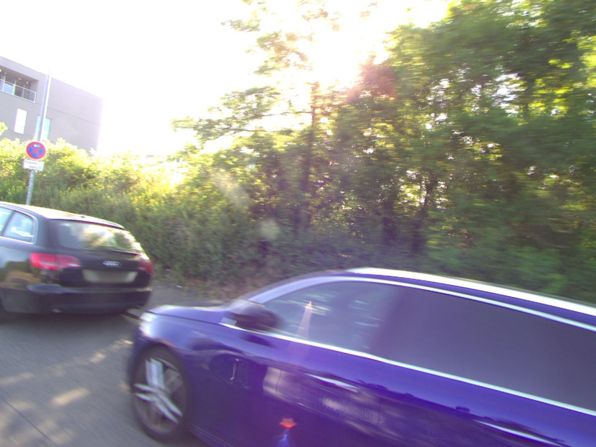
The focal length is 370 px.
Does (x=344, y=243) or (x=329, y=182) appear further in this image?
(x=329, y=182)

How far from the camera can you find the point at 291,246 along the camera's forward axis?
7.00m

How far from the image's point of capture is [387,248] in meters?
6.98

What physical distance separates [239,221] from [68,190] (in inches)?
368

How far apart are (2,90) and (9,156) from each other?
3358cm

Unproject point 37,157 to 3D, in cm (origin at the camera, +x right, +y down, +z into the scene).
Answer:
(-867, -211, 1269)

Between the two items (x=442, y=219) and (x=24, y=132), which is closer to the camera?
(x=442, y=219)

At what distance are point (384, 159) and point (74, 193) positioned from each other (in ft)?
32.2

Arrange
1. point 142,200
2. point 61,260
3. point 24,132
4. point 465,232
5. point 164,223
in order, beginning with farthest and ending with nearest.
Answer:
1. point 24,132
2. point 142,200
3. point 164,223
4. point 465,232
5. point 61,260

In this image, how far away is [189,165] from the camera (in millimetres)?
8638

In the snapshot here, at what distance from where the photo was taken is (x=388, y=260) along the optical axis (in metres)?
6.13

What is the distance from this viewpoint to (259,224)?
756 cm

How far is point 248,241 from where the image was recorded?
7856 mm

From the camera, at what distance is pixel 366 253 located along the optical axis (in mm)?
6242

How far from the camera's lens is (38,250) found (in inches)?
173

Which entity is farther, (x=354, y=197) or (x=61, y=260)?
(x=354, y=197)

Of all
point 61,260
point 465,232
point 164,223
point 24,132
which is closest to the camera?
point 61,260

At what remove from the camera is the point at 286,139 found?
6484 millimetres

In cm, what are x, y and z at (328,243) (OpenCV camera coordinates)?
(57, 35, 676)

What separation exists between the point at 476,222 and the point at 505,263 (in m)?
0.72

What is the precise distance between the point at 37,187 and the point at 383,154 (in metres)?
13.0

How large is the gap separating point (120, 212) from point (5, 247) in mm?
5560

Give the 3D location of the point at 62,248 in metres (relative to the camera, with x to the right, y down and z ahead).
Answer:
(-2.78, 0.29, 4.47)
